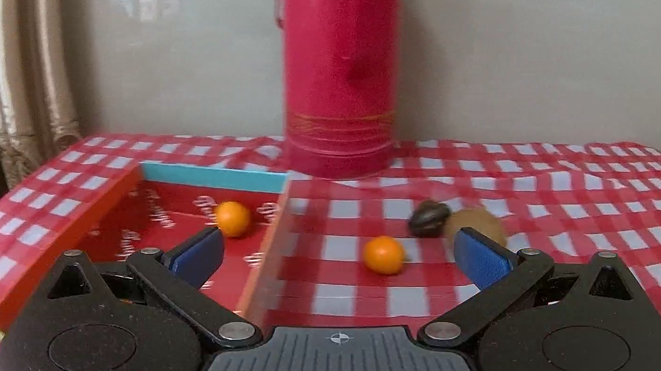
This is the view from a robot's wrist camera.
Set the gripper width for the small orange: how wide is it? (Unit: m) A rough figure will do.
=> My estimate is 0.04 m.
The checked cloth seen at (552, 197) is how far from the red tray seen at (105, 220)? (Unit: m) A rough figure will do.
=> Roughly 0.49 m in a straight line.
which one is more distant the checked cloth or the small orange
=> That's the checked cloth.
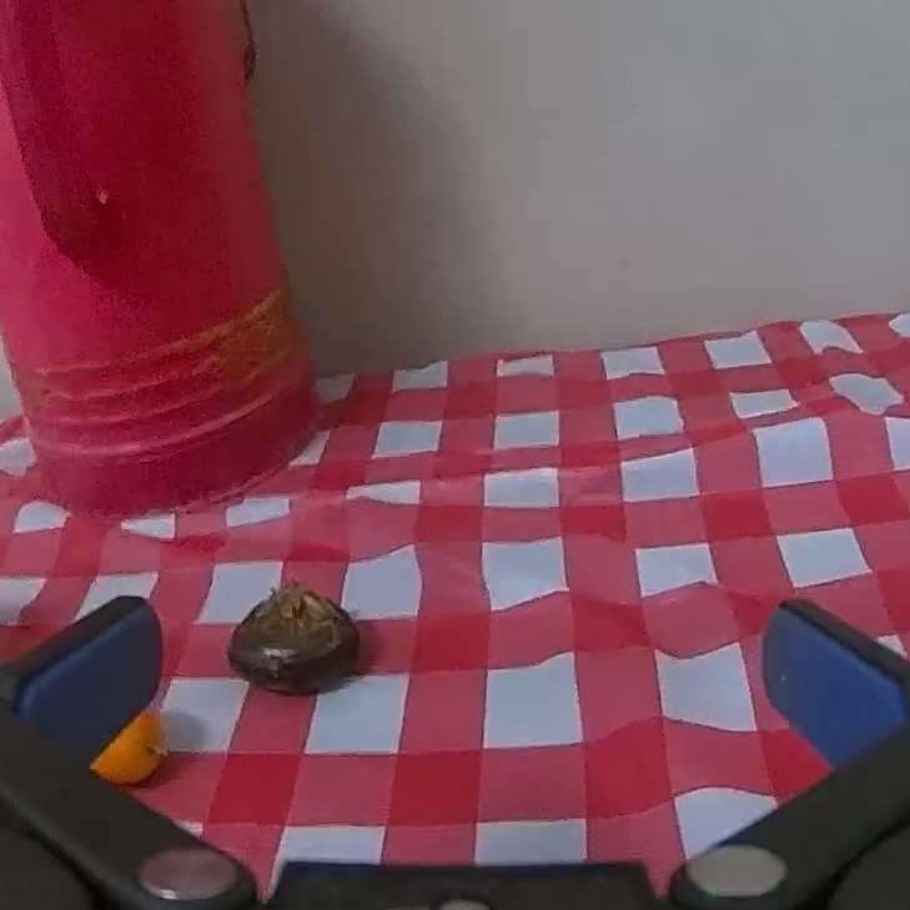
Set the gripper width for the dark fruit: how wide is it? (Unit: m) A rough figure will do.
=> My estimate is 0.04 m.
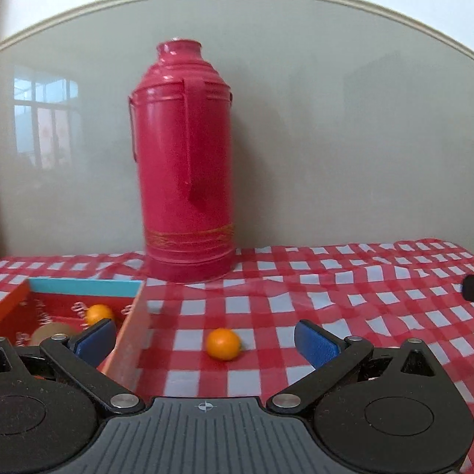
Set the gripper width for the flask: how wide is it? (Unit: m) A rough figure will do.
=> My estimate is 0.14 m.
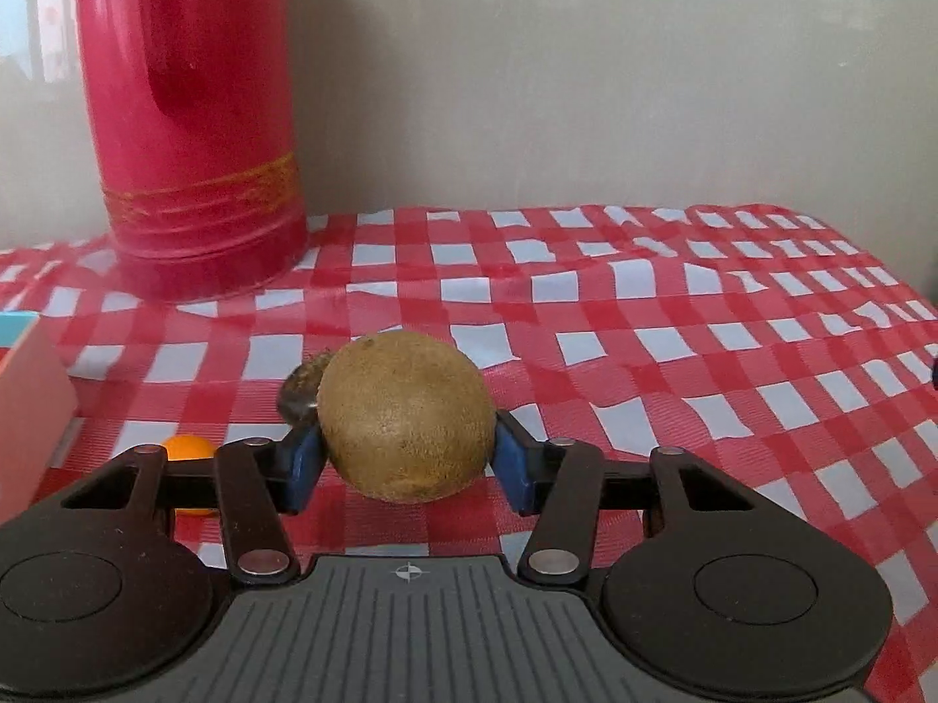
Set the gripper width for the brown kiwi: how wide is it? (Unit: m) A rough figure will do.
=> My estimate is 0.04 m.
